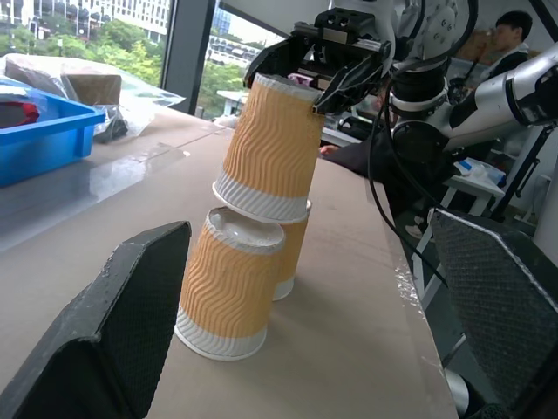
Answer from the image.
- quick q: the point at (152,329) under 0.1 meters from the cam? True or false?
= True
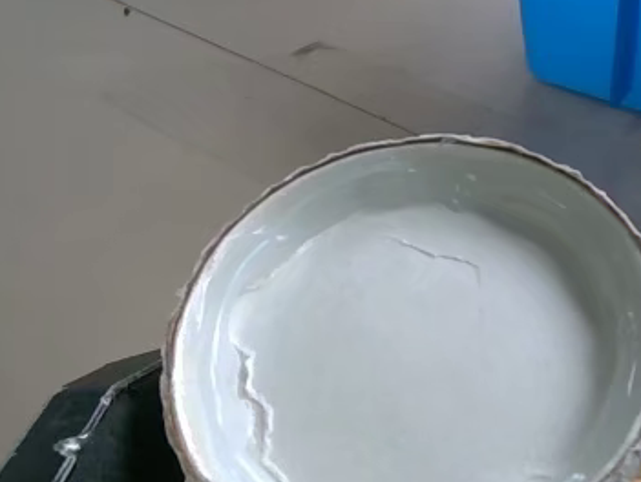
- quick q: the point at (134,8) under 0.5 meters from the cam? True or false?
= True
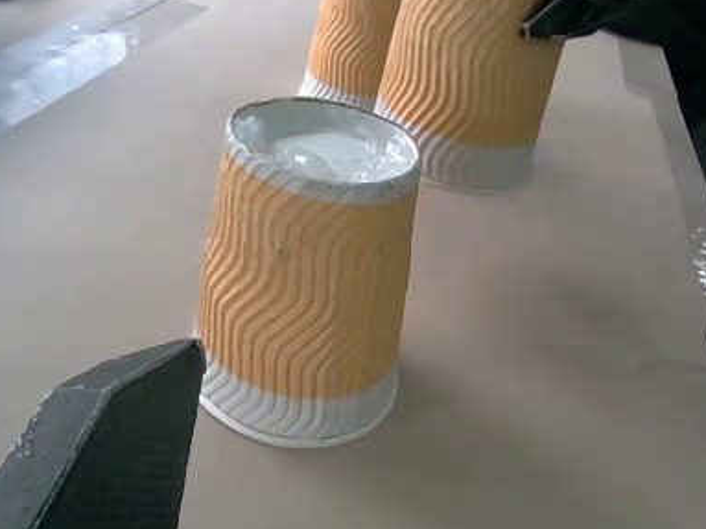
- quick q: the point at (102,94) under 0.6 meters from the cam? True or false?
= True
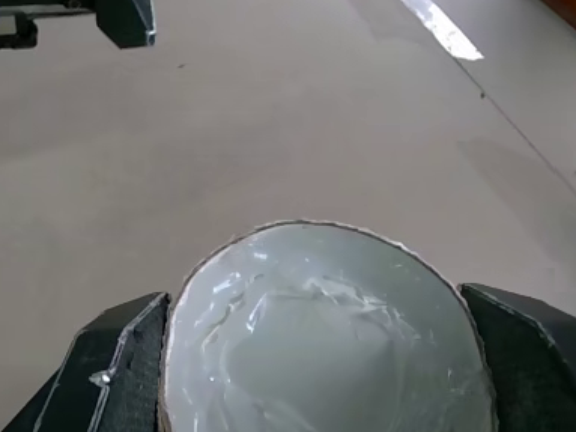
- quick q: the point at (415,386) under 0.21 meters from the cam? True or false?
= True
